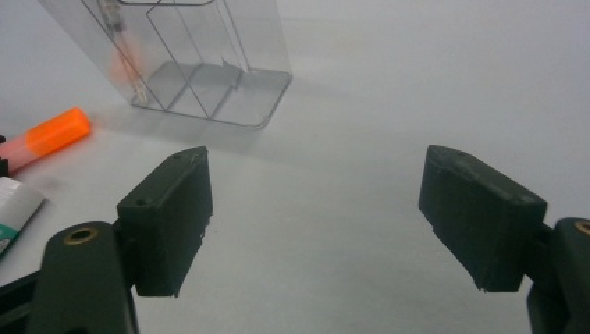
**Range to pixel 280,78 (m)?**
About 0.214 m.

**Could you check which is nearer to the camera, pixel 407,41 or pixel 500,176?**
Pixel 500,176.

**Please estimate how far pixel 219,205 lies from pixel 500,176. Report lengths in m.**
About 0.140 m.

**So how much further back is pixel 89,89 than pixel 77,306, then (m)?**
About 0.223 m.

**Pixel 219,205 is how far from the camera (m)?**
About 0.177 m.

**Can you tell how far pixel 497,28 is from the camera (m)?**
About 0.222 m.

**Estimate, in the real 3D scene, the distance from pixel 280,78 to pixel 497,28. Report lengths in m.**
About 0.165 m.

**Please determine how far apart pixel 89,89 and pixel 407,41 are. Report lengths in m.**
About 0.276 m.

